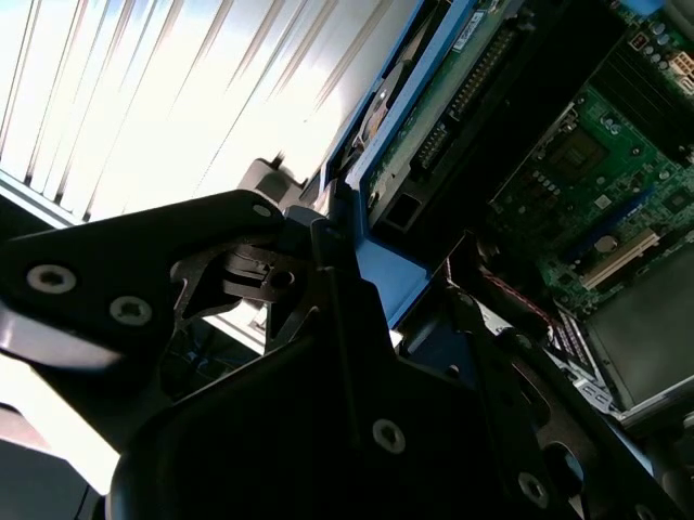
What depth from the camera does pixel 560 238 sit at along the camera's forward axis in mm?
450

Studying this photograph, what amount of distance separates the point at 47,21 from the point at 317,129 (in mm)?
288

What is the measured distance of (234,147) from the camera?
0.466m

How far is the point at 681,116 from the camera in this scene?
37.3 centimetres

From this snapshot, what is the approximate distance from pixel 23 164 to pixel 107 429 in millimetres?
591

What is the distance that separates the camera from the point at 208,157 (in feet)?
1.564

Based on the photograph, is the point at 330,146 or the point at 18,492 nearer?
the point at 330,146

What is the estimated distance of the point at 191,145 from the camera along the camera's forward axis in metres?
0.472

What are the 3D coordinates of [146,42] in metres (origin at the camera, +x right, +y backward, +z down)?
(-0.197, -0.421, -0.213)

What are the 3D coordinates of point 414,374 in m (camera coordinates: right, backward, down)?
(0.013, -0.083, 0.023)

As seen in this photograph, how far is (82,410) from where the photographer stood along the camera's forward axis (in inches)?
2.52

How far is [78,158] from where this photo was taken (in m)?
0.500

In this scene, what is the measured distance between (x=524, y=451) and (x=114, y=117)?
1.701 feet

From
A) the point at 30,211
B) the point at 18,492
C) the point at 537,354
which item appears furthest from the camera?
the point at 18,492

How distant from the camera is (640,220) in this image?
42.9 cm

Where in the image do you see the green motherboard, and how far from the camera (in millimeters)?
[607,163], 404 millimeters

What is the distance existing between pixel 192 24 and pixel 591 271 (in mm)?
479

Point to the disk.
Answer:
(434, 103)

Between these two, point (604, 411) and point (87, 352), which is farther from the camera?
point (604, 411)
